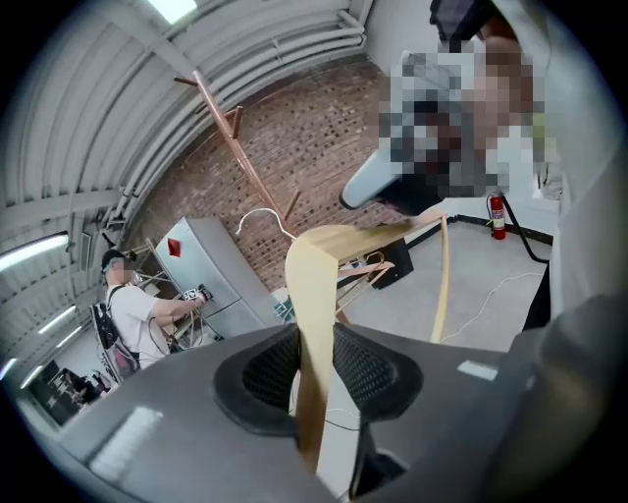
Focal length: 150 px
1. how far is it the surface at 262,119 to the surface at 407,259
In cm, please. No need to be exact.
210 cm
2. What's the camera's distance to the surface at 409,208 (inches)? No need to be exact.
6 in
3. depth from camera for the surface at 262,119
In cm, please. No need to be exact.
125 cm
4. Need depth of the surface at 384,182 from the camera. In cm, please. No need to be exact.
12 cm
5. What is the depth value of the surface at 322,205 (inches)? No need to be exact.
61 in
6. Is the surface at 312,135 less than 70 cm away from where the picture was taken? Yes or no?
no
